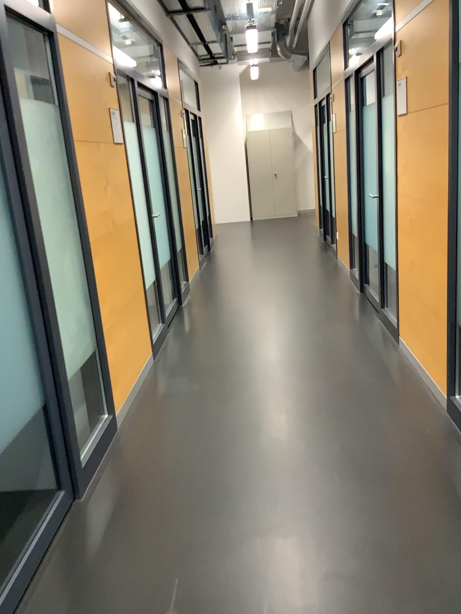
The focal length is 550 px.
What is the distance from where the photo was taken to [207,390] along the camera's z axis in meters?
3.49

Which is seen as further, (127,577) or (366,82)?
(366,82)

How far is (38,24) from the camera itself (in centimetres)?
226

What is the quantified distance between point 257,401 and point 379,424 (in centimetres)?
73

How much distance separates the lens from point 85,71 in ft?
9.59

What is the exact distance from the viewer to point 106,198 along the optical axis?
3.23 metres

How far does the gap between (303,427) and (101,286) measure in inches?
52.9

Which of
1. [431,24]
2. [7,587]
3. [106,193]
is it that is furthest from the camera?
[106,193]

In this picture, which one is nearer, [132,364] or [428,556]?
[428,556]

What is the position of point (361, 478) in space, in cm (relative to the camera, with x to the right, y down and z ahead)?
(57, 75, 244)

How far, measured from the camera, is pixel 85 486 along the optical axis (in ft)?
8.37

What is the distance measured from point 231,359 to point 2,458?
71.6 inches

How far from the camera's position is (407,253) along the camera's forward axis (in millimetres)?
3230

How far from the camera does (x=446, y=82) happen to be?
2488 millimetres

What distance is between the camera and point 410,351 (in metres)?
3.38

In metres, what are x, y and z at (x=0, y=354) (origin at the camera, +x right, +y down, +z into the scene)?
(-0.81, 0.17, 1.93)

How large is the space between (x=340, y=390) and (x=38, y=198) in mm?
2035

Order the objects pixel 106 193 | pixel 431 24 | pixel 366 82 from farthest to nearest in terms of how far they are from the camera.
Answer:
pixel 366 82
pixel 106 193
pixel 431 24

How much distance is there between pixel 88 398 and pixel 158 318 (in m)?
1.82

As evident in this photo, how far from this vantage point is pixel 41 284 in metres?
2.20

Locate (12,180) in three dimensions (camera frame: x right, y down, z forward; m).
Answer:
(-0.81, -0.47, 2.03)

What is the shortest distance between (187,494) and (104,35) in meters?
2.74

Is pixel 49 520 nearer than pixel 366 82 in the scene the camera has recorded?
Yes
